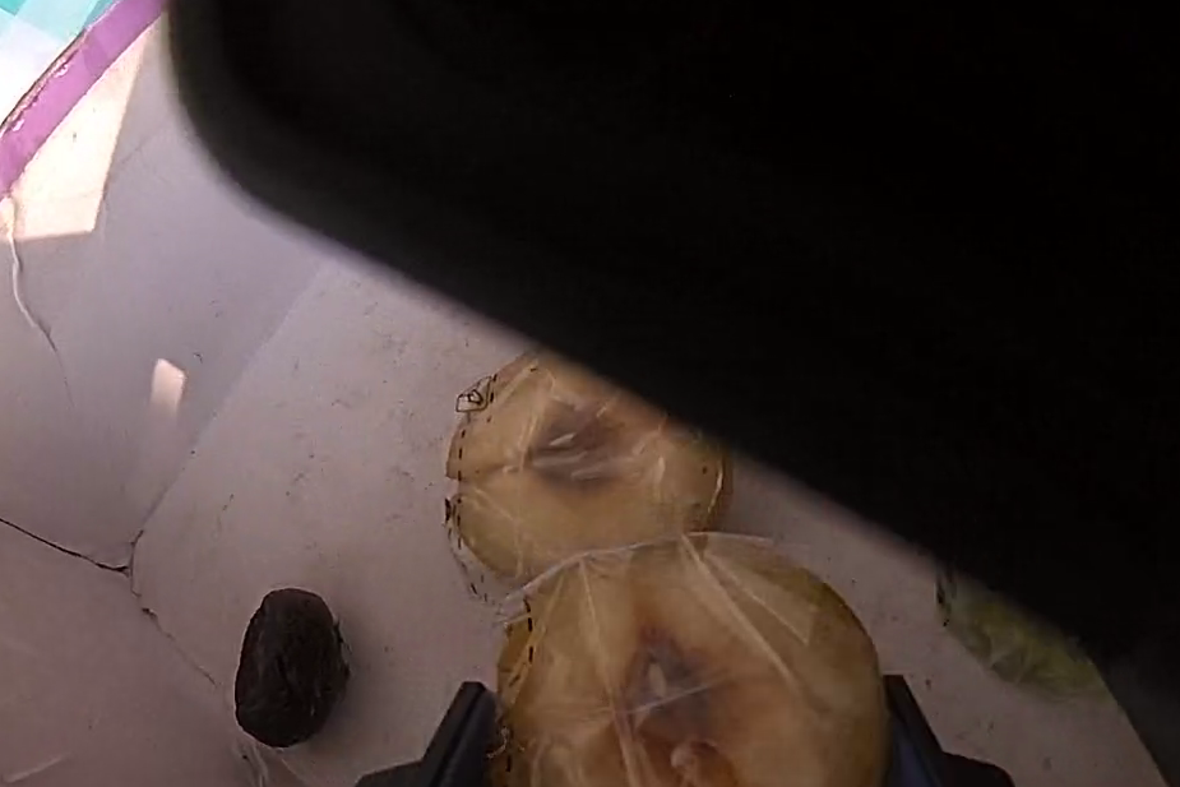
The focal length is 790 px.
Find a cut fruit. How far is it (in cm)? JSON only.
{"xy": [692, 698], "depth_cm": 11.0}
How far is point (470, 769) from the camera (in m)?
0.10
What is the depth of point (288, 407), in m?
0.21
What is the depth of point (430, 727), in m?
0.17
